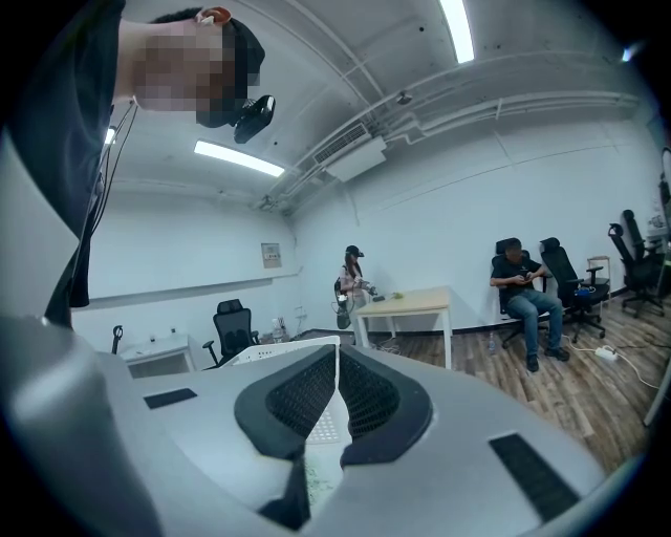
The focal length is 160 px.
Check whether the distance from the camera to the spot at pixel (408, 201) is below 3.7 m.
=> yes
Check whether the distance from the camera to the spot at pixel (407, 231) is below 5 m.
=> yes
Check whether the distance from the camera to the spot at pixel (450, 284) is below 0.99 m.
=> no
